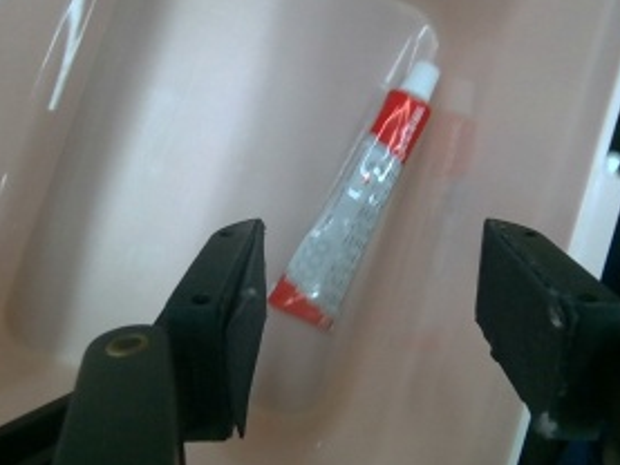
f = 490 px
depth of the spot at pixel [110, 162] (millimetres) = 206
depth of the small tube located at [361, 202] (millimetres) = 215
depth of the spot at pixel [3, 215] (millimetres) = 197
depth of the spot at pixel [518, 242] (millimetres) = 88
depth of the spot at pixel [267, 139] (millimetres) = 218
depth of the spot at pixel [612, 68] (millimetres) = 113
